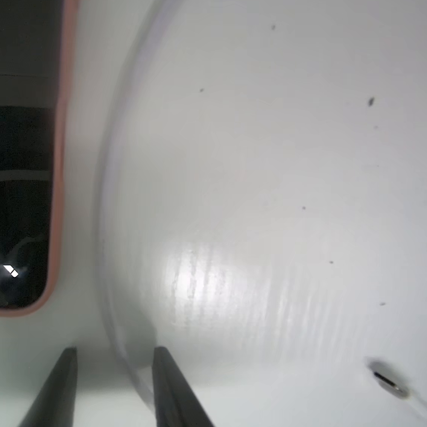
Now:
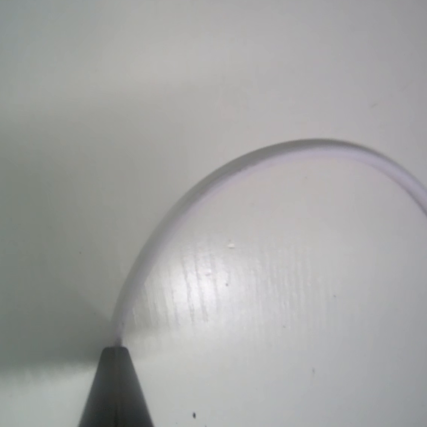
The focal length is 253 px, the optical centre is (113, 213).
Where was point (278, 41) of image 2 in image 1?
out of view
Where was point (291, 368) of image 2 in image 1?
out of view
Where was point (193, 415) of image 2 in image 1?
[371, 100]
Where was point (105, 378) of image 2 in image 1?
moved
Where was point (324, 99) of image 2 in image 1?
out of view
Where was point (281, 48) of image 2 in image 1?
out of view
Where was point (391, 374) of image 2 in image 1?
out of view
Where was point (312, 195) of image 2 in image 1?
out of view
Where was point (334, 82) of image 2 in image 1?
out of view
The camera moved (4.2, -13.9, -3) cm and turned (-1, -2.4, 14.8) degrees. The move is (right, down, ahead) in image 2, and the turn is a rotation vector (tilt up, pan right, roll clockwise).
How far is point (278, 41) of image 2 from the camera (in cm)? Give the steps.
Match in image 1: out of view, so can't triangulate
Depth by eye: about 8.0 cm
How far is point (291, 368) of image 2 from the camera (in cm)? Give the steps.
Match in image 1: out of view, so can't triangulate
Depth by eye: about 10.7 cm
